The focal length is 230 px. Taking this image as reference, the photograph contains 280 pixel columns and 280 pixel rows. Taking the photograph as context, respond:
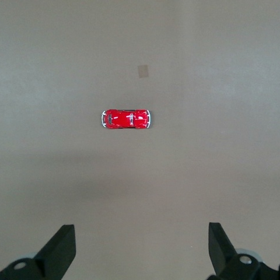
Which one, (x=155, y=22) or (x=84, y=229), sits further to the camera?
(x=84, y=229)

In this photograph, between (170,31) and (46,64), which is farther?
(46,64)

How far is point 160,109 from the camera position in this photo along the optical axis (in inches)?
21.95

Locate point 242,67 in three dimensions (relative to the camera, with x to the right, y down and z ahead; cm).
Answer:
(24.7, -17.4, 52.6)

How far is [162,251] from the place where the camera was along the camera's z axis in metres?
0.607

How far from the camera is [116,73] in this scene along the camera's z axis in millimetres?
555

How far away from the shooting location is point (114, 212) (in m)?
0.602

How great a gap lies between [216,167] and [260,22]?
361 millimetres

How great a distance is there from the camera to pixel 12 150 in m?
0.601

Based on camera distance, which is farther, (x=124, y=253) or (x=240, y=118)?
(x=124, y=253)

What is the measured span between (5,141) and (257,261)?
0.640 metres

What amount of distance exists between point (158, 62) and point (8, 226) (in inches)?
23.01

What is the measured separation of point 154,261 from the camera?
61.2 centimetres

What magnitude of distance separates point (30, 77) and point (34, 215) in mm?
355

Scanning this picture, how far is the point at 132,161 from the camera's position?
1.906 feet

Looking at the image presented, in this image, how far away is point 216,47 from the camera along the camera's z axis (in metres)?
0.525

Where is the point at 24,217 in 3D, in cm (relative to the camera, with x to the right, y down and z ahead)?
(-30.8, 20.7, 62.4)

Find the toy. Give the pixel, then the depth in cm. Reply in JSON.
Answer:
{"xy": [127, 119], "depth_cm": 53.8}
